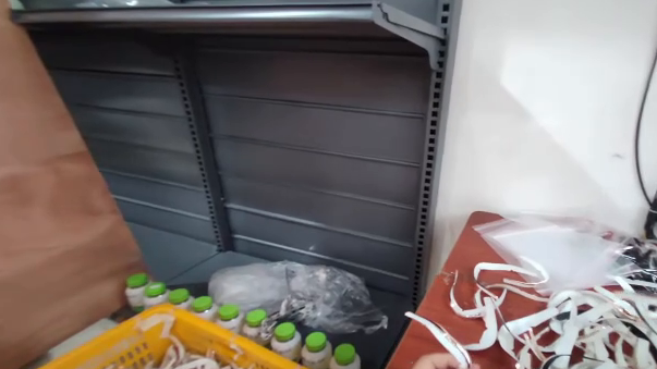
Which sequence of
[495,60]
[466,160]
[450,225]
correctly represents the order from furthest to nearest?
[450,225] → [466,160] → [495,60]

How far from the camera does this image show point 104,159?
1.405 metres

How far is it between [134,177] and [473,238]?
120.5 centimetres

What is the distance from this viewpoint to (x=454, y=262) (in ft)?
1.945

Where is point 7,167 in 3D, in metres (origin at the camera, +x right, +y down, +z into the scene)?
(-0.624, -0.053, 0.860)

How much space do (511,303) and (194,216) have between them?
113.2 cm

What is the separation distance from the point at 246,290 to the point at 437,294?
61.6 cm

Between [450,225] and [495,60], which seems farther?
[450,225]

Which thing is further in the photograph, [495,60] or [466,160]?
[466,160]

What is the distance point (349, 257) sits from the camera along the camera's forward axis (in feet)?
3.460

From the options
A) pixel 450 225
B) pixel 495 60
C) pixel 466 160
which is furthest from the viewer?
pixel 450 225

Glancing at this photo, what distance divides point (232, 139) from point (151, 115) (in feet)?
0.857

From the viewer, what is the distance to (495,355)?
0.406m

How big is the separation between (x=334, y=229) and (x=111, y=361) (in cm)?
56.2

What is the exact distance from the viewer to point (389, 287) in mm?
1028

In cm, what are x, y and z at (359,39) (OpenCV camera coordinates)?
(5.4, -33.6, 58.2)

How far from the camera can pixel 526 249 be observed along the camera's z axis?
59.9cm

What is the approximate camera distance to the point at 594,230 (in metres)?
0.628

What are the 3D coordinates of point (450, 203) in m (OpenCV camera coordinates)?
(0.307, 0.065, 0.828)

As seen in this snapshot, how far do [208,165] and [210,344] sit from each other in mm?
634

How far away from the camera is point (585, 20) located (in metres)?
0.478

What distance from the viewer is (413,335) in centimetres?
44.3
